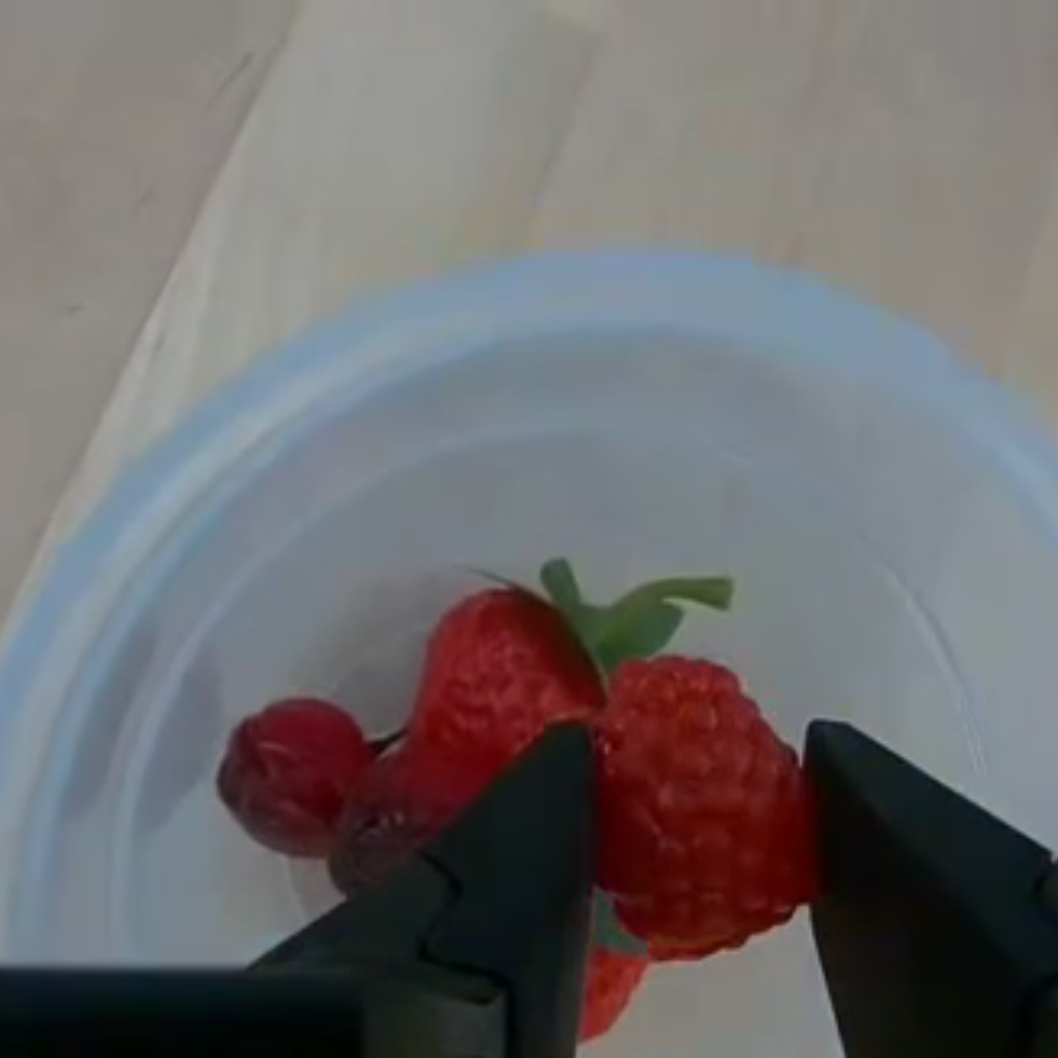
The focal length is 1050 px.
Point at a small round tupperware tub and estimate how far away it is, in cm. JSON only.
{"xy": [823, 584], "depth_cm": 18.3}
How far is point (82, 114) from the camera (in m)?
0.156
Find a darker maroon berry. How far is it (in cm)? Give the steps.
Position in the image: (289, 771)
Opposite edges: (259, 840), (325, 703)
Size in the image = √((325 - 259)² + (840 - 703)²) = 152 px
Actual size ≈ 1.9 cm
Depth = focal length × actual size / size in the image = 1050 × 1.9 / 152 = 13.1 cm
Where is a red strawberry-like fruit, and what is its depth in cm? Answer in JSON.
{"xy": [503, 674], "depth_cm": 12.8}
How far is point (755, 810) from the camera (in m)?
0.095
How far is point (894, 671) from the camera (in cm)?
18.4
